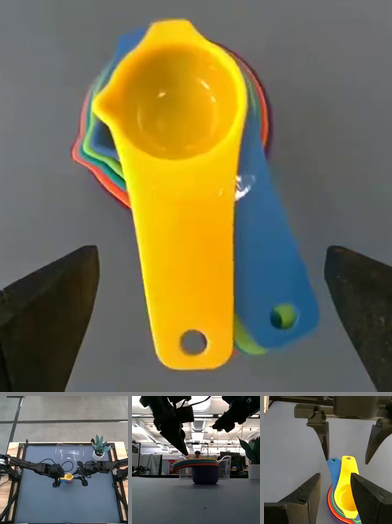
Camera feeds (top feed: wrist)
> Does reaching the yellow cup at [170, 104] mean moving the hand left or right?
left
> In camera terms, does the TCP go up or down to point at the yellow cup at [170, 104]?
up
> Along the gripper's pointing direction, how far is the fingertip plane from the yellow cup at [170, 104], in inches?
1.7
